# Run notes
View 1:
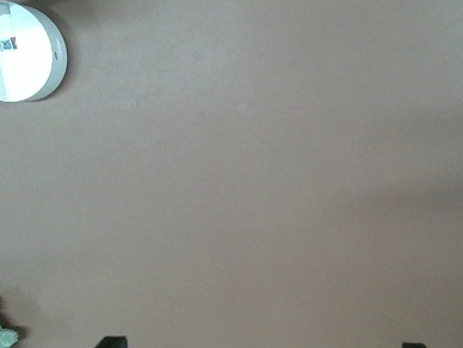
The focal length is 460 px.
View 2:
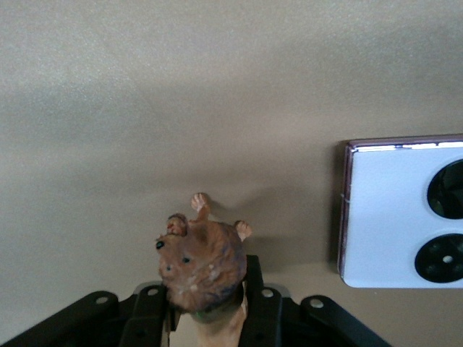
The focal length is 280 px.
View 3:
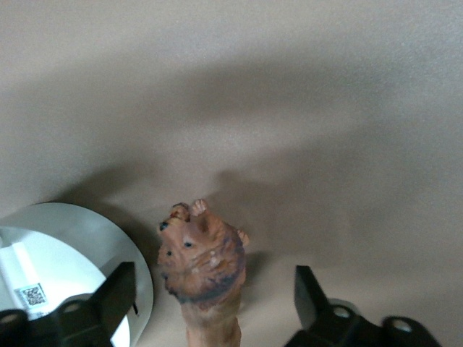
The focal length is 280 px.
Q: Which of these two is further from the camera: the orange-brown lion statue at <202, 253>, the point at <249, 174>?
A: point at <249, 174>
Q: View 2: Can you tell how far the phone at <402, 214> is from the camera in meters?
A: 0.137
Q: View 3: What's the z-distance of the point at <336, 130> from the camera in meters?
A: 0.152
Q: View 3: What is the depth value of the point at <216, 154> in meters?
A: 0.161
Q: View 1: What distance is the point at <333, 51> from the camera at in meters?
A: 0.569
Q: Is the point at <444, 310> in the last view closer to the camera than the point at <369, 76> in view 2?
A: no
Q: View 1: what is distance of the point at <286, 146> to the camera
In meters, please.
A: 0.600
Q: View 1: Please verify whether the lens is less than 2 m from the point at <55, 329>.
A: yes
